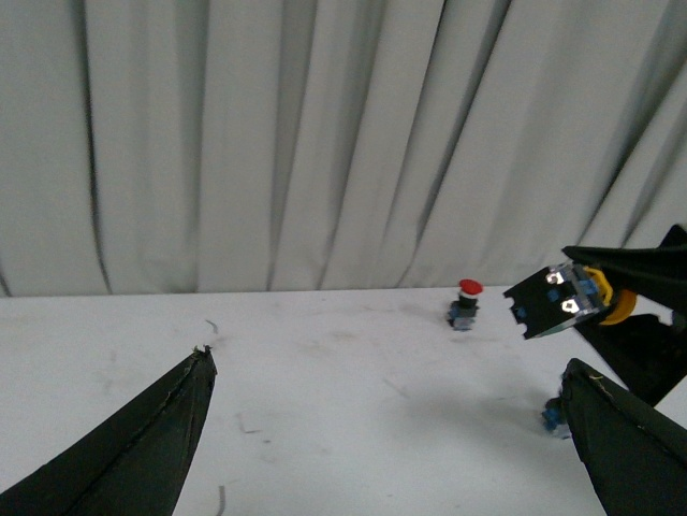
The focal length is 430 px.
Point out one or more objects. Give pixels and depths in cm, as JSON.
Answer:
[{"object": "held button", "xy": [564, 300], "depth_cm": 23.5}, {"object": "red-capped button", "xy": [467, 304], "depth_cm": 66.5}]

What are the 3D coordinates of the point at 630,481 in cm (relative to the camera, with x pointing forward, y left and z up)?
(7.8, -5.3, -4.0)

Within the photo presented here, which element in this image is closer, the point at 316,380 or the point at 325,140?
the point at 316,380

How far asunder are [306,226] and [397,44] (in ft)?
0.882

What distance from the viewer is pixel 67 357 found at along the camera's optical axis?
499 millimetres

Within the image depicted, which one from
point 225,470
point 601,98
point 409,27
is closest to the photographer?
point 225,470

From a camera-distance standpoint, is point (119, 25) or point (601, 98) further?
point (601, 98)

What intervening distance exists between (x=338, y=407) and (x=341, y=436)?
0.139 ft

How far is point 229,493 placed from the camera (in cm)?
38.1

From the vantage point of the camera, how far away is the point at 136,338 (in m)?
0.546

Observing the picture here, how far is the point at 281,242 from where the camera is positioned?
0.634 meters

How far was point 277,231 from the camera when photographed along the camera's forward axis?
0.631 meters

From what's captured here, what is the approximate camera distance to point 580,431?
3.60 inches

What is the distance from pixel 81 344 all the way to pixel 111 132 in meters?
0.257

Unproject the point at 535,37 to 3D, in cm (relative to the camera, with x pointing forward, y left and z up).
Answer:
(57.3, -25.7, 30.6)

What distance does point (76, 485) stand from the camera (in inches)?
2.40

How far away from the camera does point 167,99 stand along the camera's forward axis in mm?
491

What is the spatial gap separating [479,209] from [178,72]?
0.483 m
